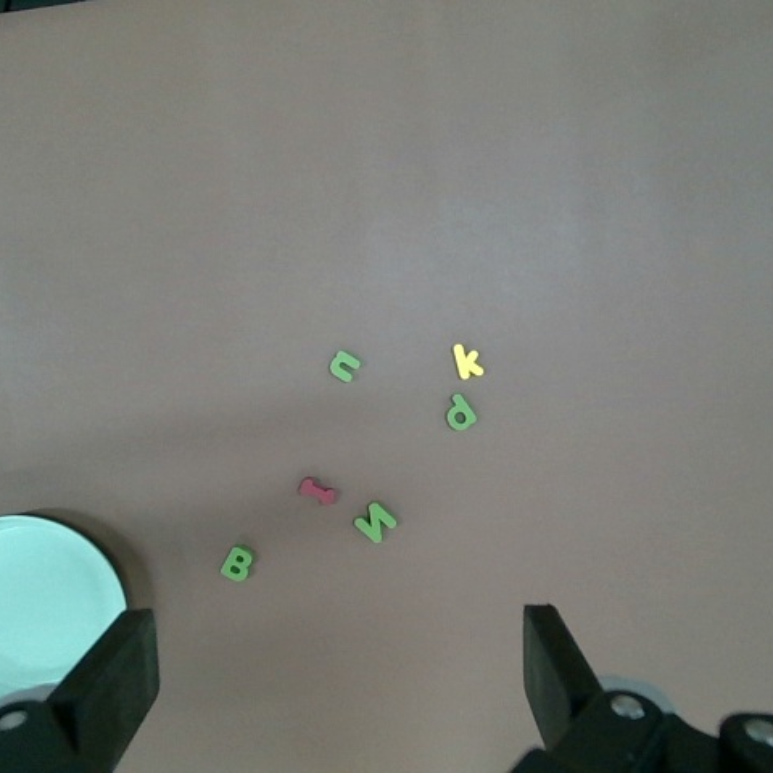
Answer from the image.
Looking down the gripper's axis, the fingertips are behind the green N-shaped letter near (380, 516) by 16.6 inches.
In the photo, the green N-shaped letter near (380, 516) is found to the right of the gripper.
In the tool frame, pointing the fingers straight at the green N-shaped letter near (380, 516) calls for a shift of 0.6 inches right and 4.4 inches down.
